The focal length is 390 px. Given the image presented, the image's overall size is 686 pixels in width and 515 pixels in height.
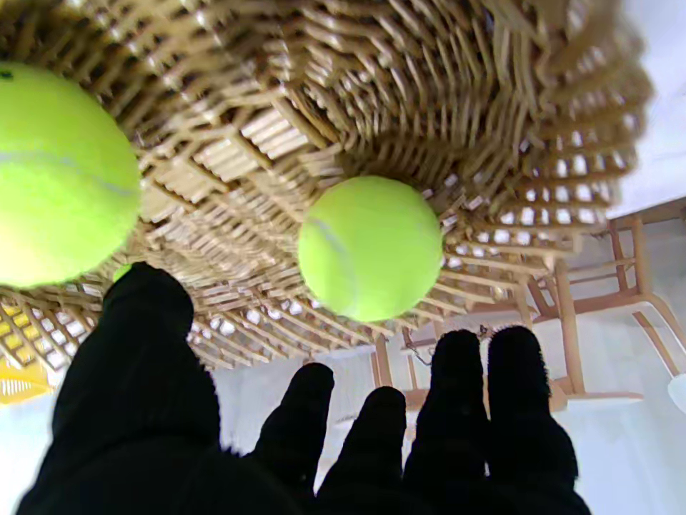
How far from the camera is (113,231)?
124 millimetres

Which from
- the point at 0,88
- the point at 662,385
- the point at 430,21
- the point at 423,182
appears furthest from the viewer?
the point at 662,385

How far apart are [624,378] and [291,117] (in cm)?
57.5

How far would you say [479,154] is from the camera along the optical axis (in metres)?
0.163

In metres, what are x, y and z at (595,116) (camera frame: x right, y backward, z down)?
(0.066, -0.102, -0.036)

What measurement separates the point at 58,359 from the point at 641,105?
300 millimetres

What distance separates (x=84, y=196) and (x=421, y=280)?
0.375 feet

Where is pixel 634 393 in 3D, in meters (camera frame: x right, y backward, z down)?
(0.383, -0.499, 0.179)

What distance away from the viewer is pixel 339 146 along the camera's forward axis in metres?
0.167

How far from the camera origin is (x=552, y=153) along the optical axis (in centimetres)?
13.1

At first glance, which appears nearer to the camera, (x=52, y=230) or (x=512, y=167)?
(x=52, y=230)

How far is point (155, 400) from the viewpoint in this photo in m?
0.061

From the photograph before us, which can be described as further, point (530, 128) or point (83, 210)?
point (530, 128)

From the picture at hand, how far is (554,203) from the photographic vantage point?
139mm

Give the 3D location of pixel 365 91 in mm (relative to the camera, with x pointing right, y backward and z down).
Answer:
(8, -145, -60)

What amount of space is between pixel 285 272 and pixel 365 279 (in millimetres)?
121

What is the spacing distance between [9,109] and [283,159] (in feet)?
0.305

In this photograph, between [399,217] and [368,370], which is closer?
[399,217]

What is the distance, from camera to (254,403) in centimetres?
69.4

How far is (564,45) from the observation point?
0.096 metres

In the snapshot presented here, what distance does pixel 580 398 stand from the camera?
507 mm

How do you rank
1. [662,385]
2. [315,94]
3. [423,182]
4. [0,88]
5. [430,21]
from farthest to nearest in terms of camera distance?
1. [662,385]
2. [423,182]
3. [315,94]
4. [430,21]
5. [0,88]

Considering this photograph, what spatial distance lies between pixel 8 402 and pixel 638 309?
29.41 inches
